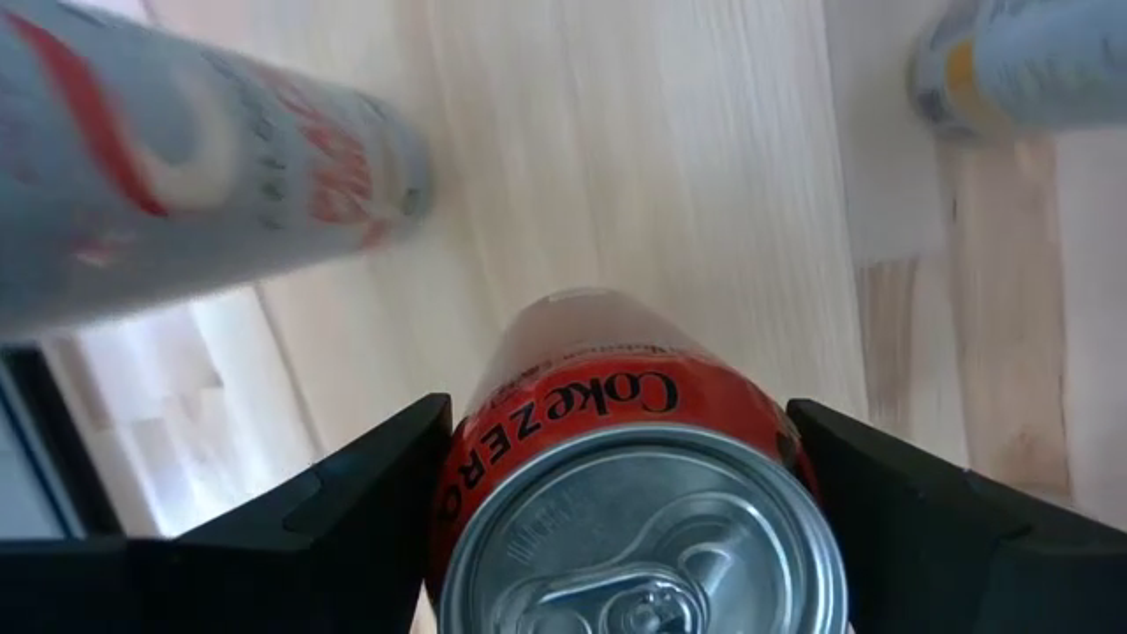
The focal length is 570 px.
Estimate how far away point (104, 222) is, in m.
0.081
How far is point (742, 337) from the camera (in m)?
0.213
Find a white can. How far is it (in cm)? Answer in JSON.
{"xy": [194, 176], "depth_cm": 9.6}
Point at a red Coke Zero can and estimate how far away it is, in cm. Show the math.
Location: (617, 441)
Edges: (448, 461), (805, 461)
Size in pixels = 805 − 448 = 357 px
Real size ≈ 5.1 cm
Depth = focal length × real size / size in pixels = 570 × 5.1 / 357 = 8.1 cm
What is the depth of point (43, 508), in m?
0.306
